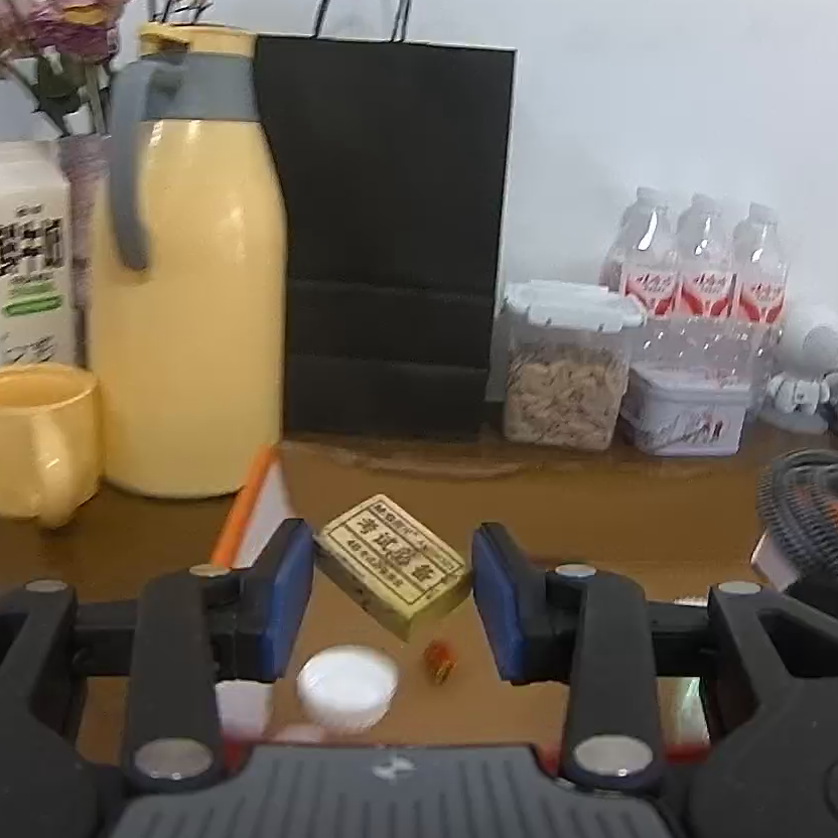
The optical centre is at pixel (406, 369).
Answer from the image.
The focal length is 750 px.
Query: What are the coordinates, in mm, of the yellow jug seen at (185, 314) in a camera-centered frame with axes x right, y up, z forward?
Result: [-134, 25, 469]
Query: x, y, z in mm of the yellow mug relative to the camera (x right, y up, z forward)?
Result: [-224, -40, 421]
